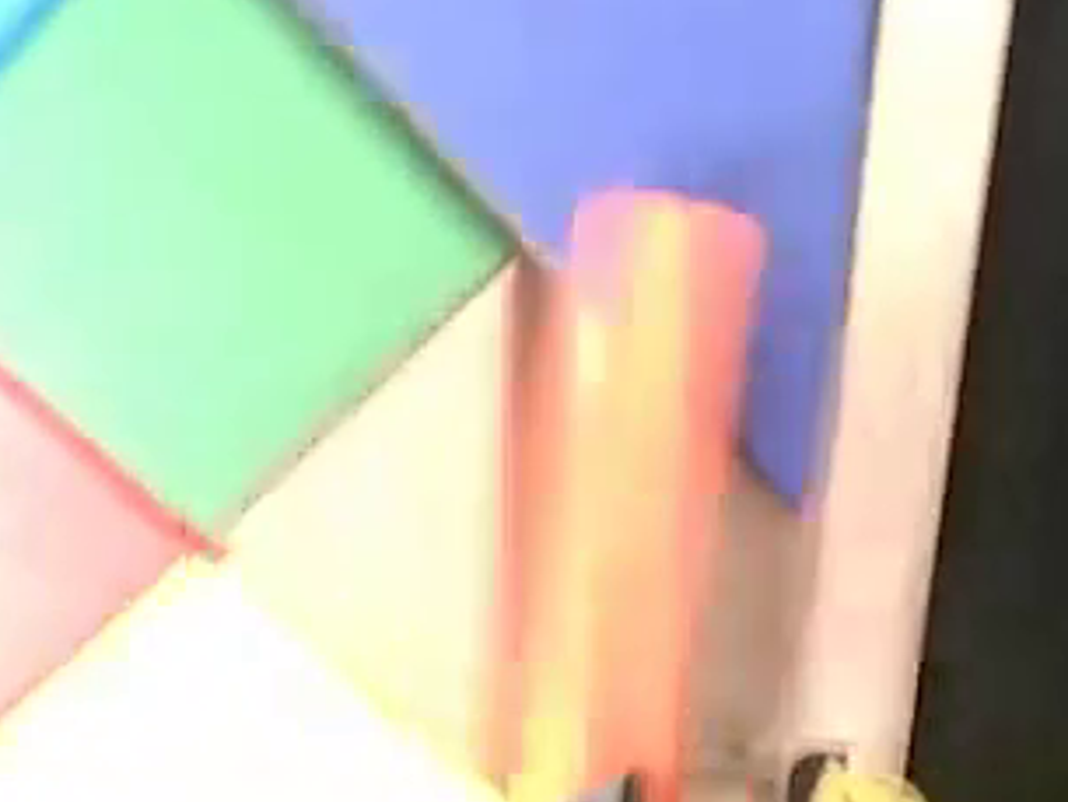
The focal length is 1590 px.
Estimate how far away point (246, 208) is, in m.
0.12
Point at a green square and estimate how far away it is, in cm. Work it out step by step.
Pixel: (173, 218)
Endpoints: (23, 380), (345, 69)
Size in the image = √((345 - 23)² + (380 - 69)²) = 448 px
Real size ≈ 3.6 cm
Depth = focal length · real size / size in the image = 1590 · 3.6 / 448 = 12.8 cm
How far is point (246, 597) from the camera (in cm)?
13.6
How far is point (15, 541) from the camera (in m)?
0.13
